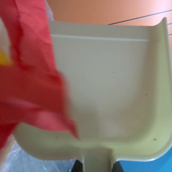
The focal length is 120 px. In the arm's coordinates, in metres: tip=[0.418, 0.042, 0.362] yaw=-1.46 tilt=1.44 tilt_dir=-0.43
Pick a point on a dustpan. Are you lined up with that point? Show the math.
Dustpan: pixel (115, 84)
Going straight down, the gripper lands at: (8, 163)
Gap right in the picture ≈ -0.012 m (as if seen from straight overhead; perspective puts the point's pixel right of the landing spot)
Gap up in the picture ≈ 0.058 m
Picture right, in the arm's axes = (cos(yaw), sin(yaw)) = (cos(-1.46), sin(-1.46)) = (0.111, -0.994)
Picture up, in the arm's axes = (-sin(yaw), cos(yaw)) = (0.994, 0.111)
Move = gap right · picture right + gap up · picture up = -0.012 · (0.111, -0.994) + 0.058 · (0.994, 0.111) = (0.056, 0.018) m
New position = tip + move = (0.418, 0.042) + (0.056, 0.018) = (0.474, 0.060) m
Distance to move = √(0.056² + 0.018²) = 0.059 m
Lined up (within 0.02 m)? 0.059 ≥ 0.02, so no
